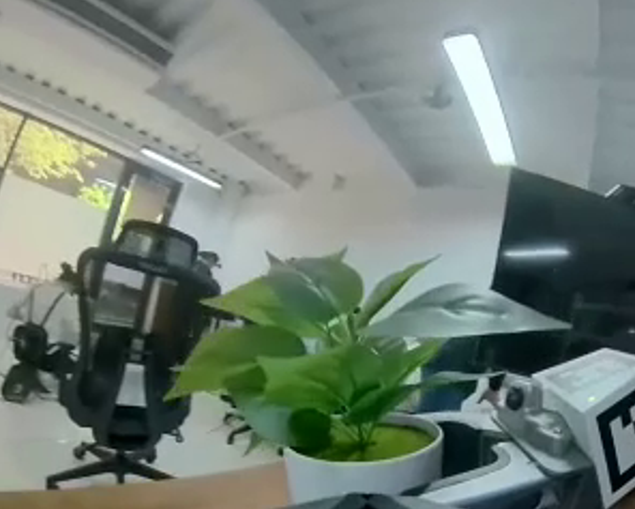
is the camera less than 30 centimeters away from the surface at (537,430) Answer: Yep
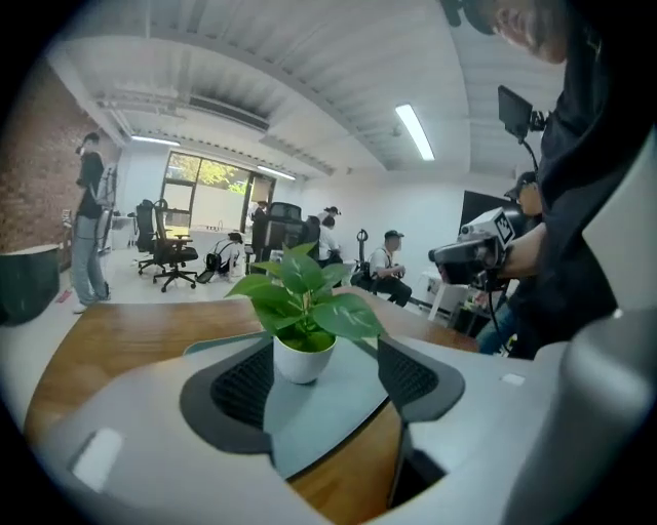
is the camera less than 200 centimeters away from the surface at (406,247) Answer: Nope
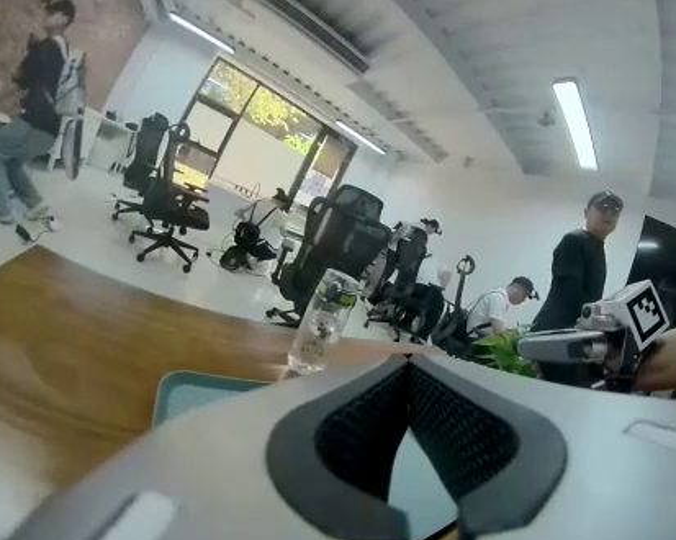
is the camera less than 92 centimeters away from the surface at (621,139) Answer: Nope
